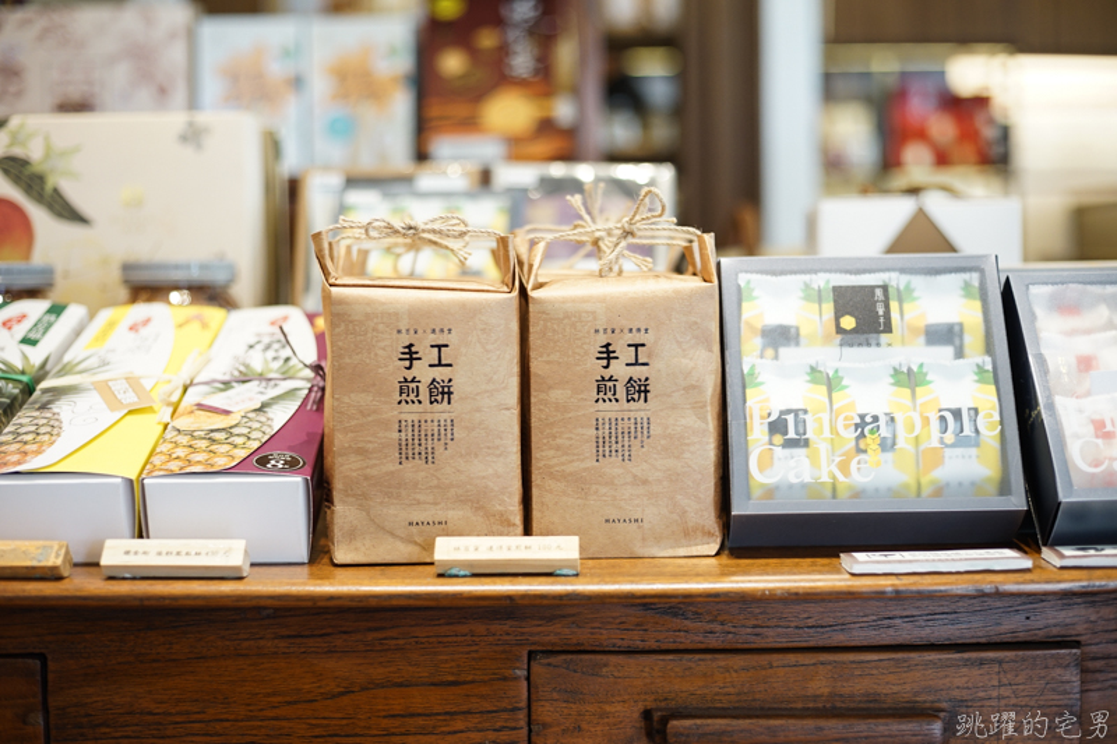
[INFO] the jute string bow at (420, 233) longest dimension (inches): 4.3
[INFO] the small price label card at (936, 561) major axis length (inches): 4.5
